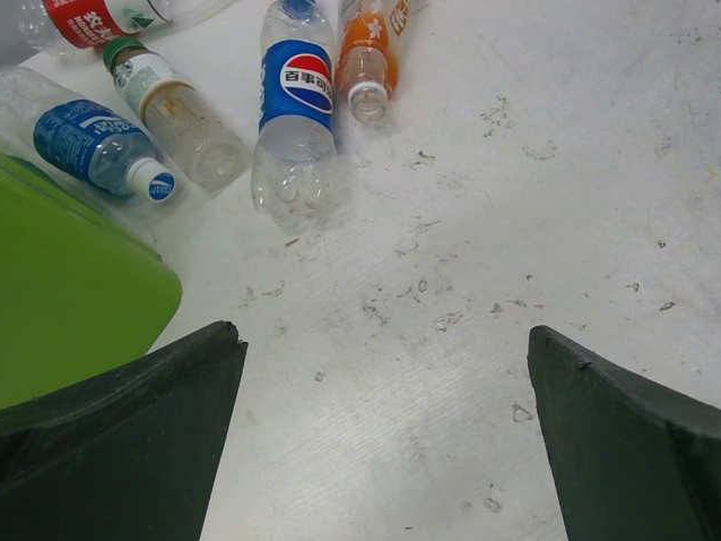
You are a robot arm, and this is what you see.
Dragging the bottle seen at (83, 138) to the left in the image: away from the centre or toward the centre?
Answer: Away from the centre.
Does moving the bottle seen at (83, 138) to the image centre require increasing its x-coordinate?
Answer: Yes.
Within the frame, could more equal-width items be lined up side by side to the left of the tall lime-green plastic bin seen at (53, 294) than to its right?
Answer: No.
